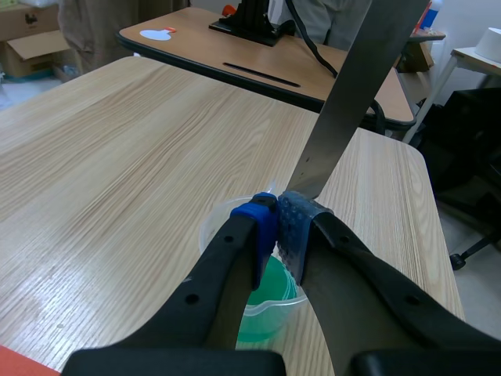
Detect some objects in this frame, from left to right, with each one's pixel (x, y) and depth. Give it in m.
1. cardboard box: [17, 21]; 1.546 m
2. cardboard box: [25, 56]; 1.502 m
3. black office chair: [461, 141]; 1.565 m

